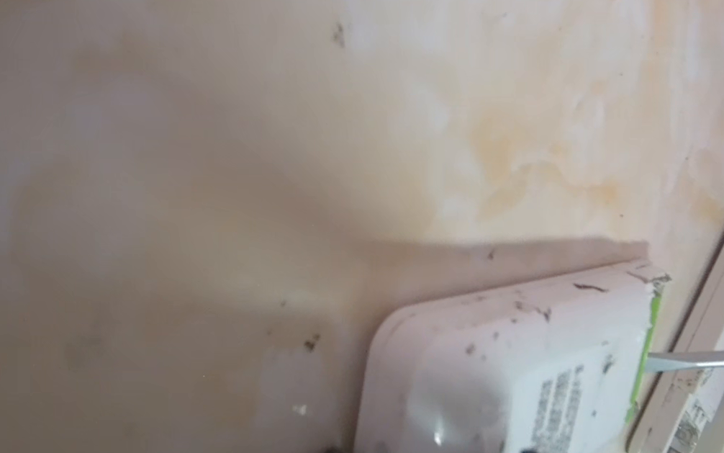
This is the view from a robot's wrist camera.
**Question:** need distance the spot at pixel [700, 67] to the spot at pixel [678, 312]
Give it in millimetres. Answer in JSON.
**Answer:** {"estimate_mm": 105}

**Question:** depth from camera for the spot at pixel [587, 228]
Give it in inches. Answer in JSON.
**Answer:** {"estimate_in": 5.3}

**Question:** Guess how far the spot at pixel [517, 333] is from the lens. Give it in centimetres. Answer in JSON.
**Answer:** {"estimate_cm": 9.4}

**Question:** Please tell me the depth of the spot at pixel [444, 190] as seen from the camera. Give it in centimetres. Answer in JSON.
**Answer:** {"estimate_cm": 9.6}

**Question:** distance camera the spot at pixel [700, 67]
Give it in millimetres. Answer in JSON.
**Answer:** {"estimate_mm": 150}

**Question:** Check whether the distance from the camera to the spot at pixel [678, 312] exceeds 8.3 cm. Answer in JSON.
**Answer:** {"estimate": true}

